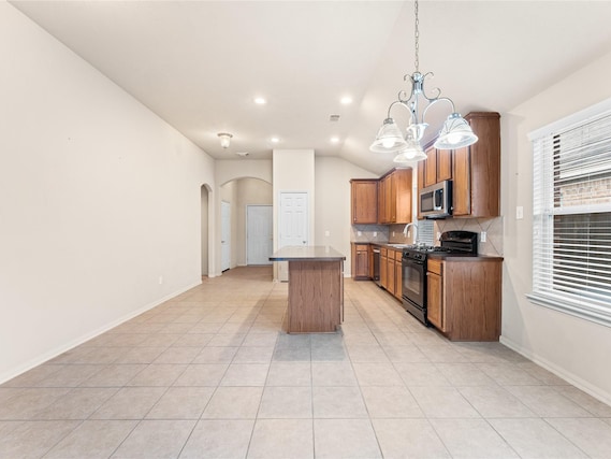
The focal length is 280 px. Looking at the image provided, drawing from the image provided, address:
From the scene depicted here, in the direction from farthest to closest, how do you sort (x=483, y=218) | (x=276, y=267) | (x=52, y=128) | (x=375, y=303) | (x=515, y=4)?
1. (x=276, y=267)
2. (x=375, y=303)
3. (x=483, y=218)
4. (x=52, y=128)
5. (x=515, y=4)

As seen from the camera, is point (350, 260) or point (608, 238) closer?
point (608, 238)

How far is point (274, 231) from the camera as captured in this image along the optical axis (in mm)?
6399

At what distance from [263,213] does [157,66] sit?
6.15 m

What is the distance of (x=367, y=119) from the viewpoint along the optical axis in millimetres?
4396

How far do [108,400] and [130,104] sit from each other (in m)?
3.52

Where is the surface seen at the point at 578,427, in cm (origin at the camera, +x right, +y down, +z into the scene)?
(164, 119, 169)

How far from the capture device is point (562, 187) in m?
2.35

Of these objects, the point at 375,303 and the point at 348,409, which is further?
the point at 375,303

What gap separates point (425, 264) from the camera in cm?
339

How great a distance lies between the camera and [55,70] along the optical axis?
107 inches

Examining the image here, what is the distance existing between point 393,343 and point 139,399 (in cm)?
231

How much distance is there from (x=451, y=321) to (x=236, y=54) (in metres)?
3.56

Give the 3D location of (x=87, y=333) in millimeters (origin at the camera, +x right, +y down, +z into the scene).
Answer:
(-2351, 1123, 3059)

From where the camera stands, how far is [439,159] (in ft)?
11.7

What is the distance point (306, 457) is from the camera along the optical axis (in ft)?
4.84

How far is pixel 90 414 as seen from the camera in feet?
6.04

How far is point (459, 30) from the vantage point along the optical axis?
2.22 metres

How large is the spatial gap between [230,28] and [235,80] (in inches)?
34.9

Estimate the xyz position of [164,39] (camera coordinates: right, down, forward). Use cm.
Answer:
(-132, -179, 266)

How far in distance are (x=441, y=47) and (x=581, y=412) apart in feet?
9.52

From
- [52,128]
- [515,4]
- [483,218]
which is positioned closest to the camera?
[515,4]

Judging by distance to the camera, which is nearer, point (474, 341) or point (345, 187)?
point (474, 341)
